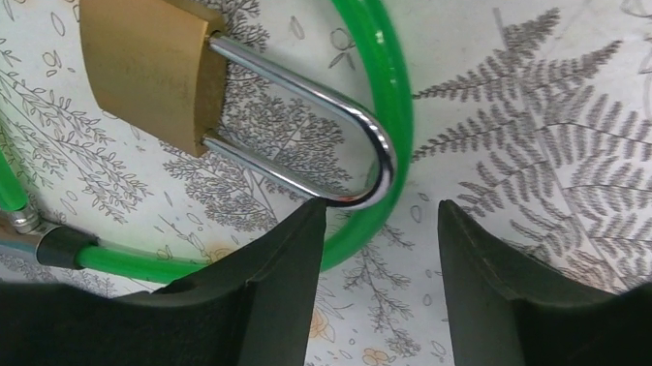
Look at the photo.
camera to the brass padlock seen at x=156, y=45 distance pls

13 cm

